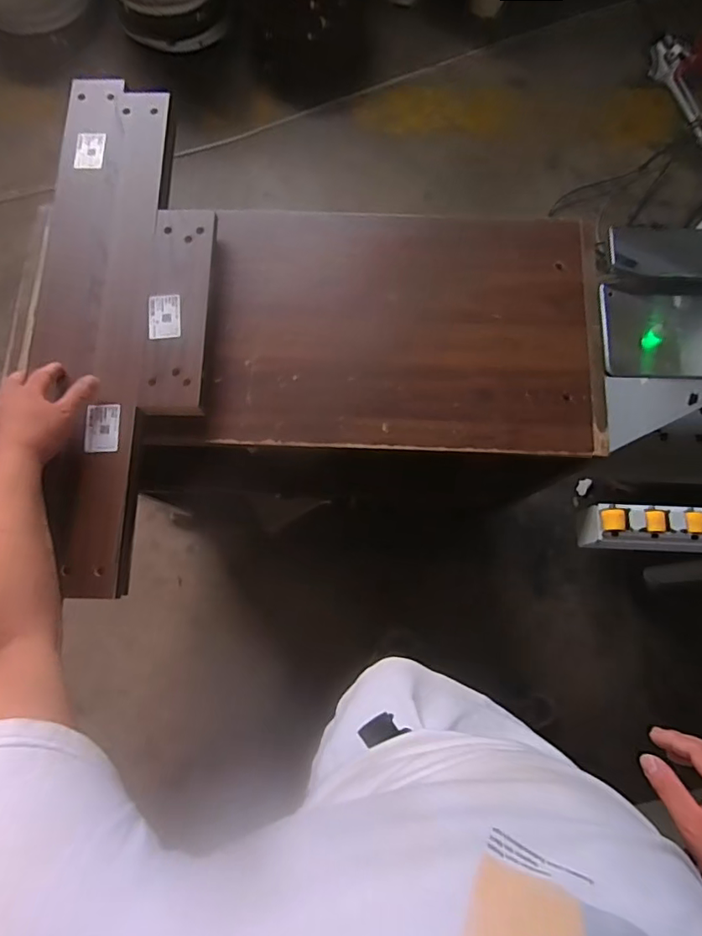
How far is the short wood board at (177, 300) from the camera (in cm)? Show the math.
Edges: (185, 210), (167, 415)
Real size ≈ 27.1 cm
Apparent size = √((185 - 167)² + (415 - 210)²) = 206 px
Focal length ≈ 500 px
Depth = focal length · real size / apparent size = 500 · 27.1 / 206 = 65.8 cm
